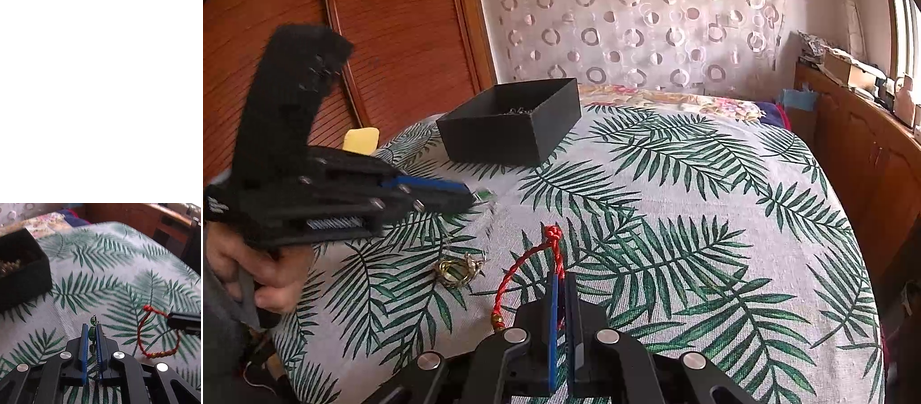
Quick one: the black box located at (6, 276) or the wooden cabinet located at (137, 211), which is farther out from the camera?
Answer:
The wooden cabinet
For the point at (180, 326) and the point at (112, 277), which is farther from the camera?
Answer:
The point at (112, 277)
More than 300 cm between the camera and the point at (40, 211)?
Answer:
Nope
